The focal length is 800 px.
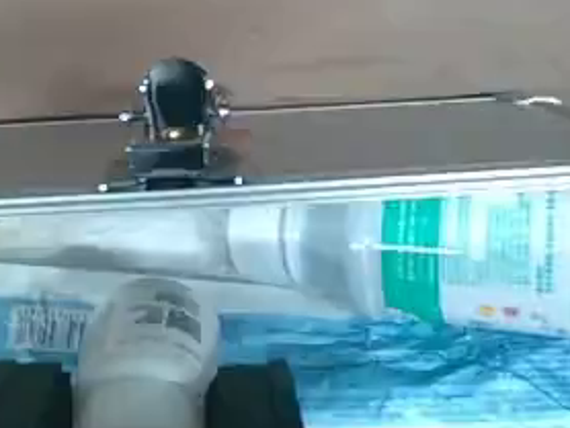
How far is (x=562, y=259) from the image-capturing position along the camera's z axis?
0.634 ft

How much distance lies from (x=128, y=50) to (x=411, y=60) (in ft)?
0.33

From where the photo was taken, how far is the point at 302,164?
0.630ft

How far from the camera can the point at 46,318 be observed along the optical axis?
21.7cm

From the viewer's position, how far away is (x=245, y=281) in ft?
0.74

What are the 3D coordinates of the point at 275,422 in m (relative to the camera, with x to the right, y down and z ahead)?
(-0.002, 0.031, 0.123)

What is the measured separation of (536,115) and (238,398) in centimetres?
16.6

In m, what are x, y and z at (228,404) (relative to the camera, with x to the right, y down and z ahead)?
(-0.009, 0.030, 0.128)

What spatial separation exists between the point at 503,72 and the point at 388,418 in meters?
0.14

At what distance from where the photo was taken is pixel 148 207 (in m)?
0.17

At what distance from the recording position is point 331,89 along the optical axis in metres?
0.29

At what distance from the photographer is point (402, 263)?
0.20 m

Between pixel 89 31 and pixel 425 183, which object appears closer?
pixel 425 183

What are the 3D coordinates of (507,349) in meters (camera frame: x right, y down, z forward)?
(0.056, 0.034, 0.212)

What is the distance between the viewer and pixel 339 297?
214 mm

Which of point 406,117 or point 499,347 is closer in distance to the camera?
point 499,347

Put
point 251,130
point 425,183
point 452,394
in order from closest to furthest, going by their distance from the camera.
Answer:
1. point 425,183
2. point 452,394
3. point 251,130

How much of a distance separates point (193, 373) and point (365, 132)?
0.386 feet

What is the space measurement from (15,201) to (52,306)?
54 mm

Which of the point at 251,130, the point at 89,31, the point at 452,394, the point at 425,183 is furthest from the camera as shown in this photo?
the point at 89,31

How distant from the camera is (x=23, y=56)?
27.9 centimetres

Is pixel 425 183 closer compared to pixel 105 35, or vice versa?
pixel 425 183

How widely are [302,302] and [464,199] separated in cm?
5.6
